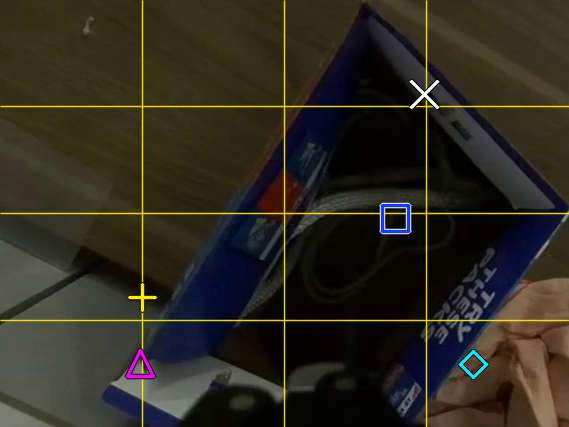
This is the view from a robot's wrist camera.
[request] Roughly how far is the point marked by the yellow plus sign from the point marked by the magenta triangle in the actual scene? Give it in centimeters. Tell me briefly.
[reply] ~23.9 centimeters
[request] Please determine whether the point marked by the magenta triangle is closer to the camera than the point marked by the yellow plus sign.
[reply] yes
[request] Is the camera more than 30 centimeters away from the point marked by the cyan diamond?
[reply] yes
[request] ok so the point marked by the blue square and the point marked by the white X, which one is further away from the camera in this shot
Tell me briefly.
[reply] My answer is the point marked by the blue square.
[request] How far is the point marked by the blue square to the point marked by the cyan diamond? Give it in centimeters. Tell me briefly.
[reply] It comes to 15.1 centimeters.
